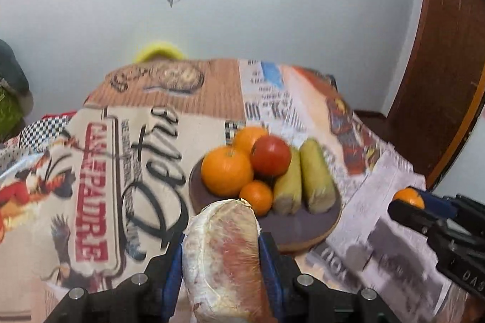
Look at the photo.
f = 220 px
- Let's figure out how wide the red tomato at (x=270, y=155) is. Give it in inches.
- 1.8 in
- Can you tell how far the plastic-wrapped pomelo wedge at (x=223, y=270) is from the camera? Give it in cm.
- 10.1 cm
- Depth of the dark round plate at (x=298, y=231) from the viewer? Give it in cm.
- 22.5 cm
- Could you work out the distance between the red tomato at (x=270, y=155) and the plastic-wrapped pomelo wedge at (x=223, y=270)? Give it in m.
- 0.156 m
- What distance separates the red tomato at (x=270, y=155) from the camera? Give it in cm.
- 23.0 cm
